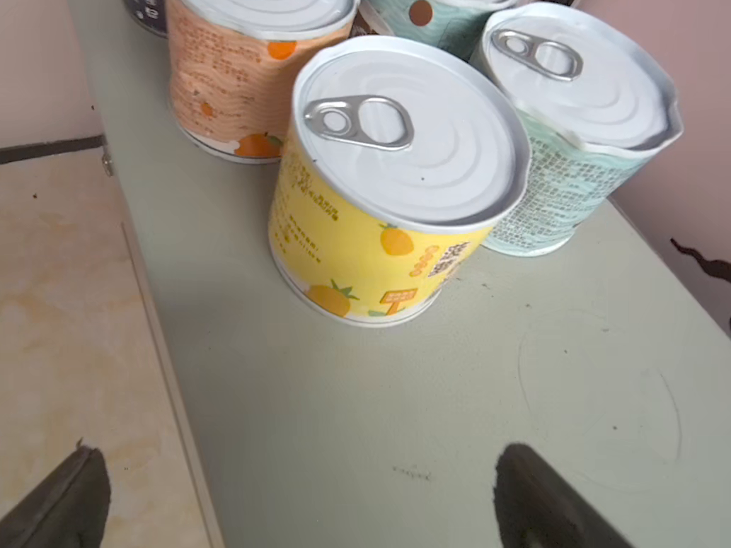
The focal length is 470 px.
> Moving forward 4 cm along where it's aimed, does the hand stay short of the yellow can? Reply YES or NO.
YES
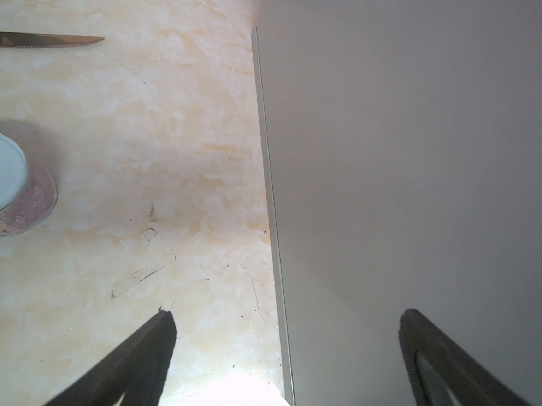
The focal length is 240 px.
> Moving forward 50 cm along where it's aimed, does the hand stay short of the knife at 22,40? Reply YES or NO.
NO
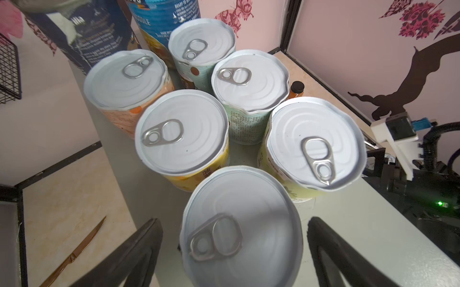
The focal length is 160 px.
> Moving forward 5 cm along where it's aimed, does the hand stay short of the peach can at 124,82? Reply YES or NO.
YES
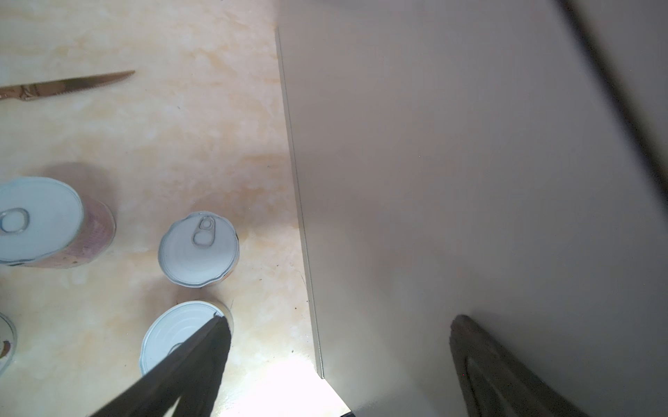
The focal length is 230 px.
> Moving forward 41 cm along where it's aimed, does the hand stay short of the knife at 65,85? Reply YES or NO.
NO
